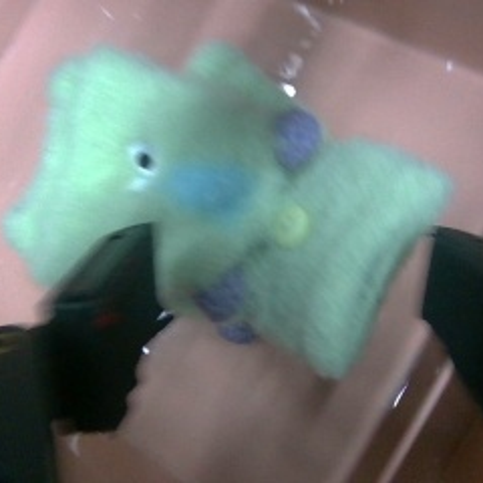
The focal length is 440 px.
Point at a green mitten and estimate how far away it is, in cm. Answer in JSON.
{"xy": [290, 214], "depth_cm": 11.5}
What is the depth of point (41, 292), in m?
0.173
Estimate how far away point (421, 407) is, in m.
0.140
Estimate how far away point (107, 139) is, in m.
0.120
